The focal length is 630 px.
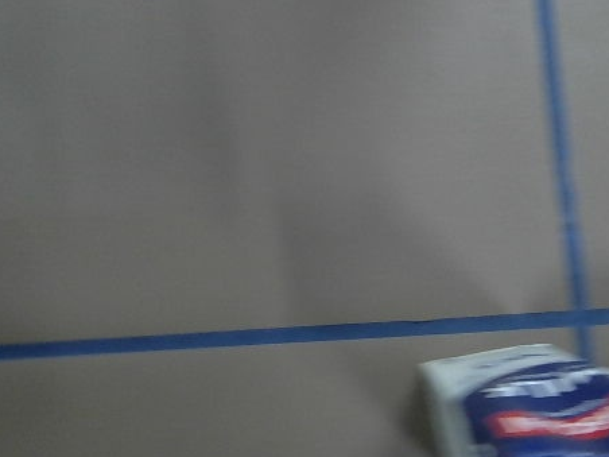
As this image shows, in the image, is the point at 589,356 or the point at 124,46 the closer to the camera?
the point at 589,356

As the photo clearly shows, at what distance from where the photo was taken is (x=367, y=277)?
0.384 m

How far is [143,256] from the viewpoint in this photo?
396mm

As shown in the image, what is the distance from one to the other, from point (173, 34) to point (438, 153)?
0.181 meters

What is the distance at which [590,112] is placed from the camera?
378 millimetres

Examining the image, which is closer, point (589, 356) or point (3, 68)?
point (589, 356)

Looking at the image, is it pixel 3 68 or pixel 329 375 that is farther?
pixel 3 68

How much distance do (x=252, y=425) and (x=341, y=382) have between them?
0.061m

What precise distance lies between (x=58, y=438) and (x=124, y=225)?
0.139 metres

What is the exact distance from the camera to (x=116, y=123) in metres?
0.403

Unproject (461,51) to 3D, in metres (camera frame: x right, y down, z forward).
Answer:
(0.097, -0.109, 0.388)

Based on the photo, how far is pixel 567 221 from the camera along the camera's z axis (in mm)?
375

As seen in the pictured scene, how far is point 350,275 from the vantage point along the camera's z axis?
1.262 feet

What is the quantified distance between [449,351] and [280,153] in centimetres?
16.0

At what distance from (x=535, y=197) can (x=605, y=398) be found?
16.6 cm

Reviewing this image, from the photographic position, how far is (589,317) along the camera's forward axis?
370 millimetres

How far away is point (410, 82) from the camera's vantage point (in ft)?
1.276

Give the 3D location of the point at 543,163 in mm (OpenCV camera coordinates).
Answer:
(146, -40, 379)

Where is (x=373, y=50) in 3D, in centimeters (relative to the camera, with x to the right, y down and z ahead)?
(4.3, -11.0, 39.2)

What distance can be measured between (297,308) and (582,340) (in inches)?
6.90

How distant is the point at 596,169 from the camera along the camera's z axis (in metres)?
0.376
